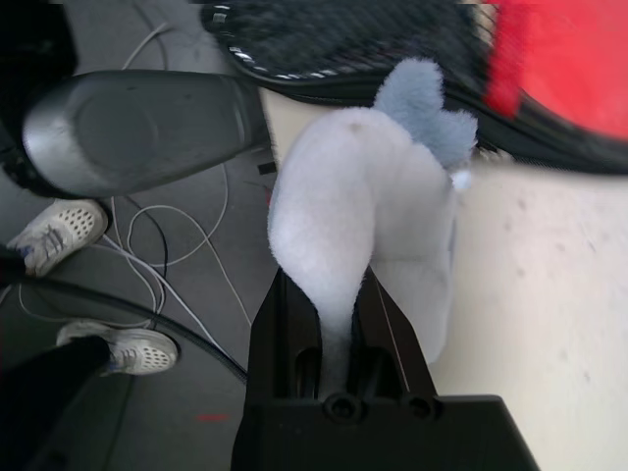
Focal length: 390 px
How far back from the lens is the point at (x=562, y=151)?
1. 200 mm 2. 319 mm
1.
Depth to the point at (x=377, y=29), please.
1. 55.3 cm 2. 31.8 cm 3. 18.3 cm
3.
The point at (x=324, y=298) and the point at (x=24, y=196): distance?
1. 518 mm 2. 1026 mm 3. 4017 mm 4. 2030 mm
2.
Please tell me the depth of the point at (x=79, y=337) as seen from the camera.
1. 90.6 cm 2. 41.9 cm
1.
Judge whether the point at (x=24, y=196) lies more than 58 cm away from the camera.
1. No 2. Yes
2.
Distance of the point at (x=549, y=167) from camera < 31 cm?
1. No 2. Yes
2.
